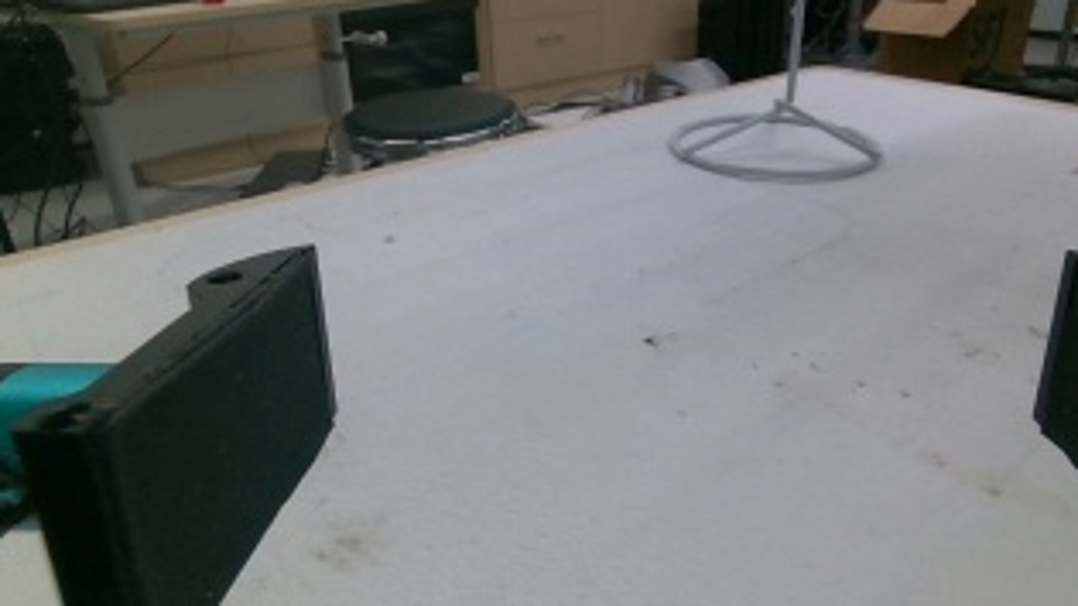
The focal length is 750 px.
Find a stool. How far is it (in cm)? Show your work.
Pixel: (408, 124)
Opposite edges: (349, 137), (513, 102)
Apparent span = √((513 − 349)² + (137 − 102)²) = 168 px
True span ≈ 30.2 cm
Distance = focal length × true span ÷ apparent span = 750 × 30.2 ÷ 168 = 134.8 cm
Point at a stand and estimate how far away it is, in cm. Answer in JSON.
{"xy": [809, 176], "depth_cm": 43.8}
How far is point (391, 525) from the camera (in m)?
0.197
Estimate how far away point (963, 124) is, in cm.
55.2
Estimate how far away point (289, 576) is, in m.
0.182
